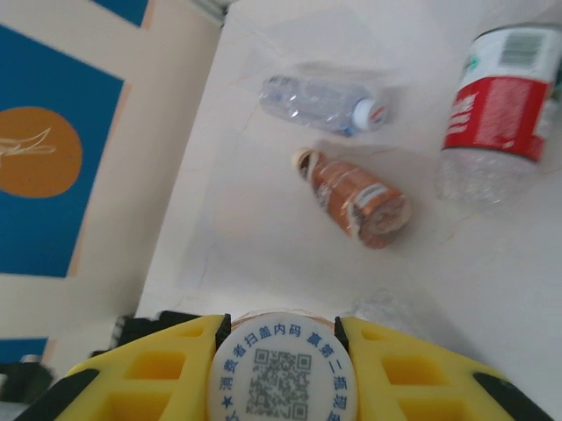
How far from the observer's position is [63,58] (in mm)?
608

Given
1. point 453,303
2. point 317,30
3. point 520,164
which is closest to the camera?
point 520,164

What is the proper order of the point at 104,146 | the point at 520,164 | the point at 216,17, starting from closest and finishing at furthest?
the point at 520,164 < the point at 104,146 < the point at 216,17

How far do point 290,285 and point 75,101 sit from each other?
0.532 m

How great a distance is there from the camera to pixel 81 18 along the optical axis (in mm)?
614

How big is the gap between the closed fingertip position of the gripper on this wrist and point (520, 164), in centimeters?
22.4

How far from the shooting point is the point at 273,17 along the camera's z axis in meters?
0.573

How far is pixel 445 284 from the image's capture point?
289 millimetres

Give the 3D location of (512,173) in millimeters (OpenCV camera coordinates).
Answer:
(160, -26, 235)

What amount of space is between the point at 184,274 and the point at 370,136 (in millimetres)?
391

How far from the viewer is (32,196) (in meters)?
0.614

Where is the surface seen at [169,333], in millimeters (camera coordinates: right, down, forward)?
(-25, 28, 79)

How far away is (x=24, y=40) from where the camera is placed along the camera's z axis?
22.42 inches

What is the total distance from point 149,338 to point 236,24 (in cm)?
70.6

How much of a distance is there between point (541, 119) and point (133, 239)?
725 millimetres

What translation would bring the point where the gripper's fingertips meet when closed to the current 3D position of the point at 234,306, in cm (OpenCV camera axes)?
(-6.5, 10.1, 38.9)

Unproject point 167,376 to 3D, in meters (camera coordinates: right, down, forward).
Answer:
(-0.024, 0.035, 0.073)

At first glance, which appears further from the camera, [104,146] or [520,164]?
[104,146]

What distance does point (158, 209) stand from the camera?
2.528 feet

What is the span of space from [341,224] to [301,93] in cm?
17.5

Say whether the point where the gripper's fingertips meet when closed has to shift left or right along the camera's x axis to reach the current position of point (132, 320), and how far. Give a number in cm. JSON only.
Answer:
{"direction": "left", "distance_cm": 9.3}

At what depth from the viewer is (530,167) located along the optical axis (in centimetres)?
23.7

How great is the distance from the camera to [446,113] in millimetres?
321

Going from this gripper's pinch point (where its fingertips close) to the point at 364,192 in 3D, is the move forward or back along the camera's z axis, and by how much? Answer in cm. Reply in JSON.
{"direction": "forward", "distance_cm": 20.1}

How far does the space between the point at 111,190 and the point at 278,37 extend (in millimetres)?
441

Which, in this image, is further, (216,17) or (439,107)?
(216,17)

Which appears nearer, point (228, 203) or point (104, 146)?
point (228, 203)
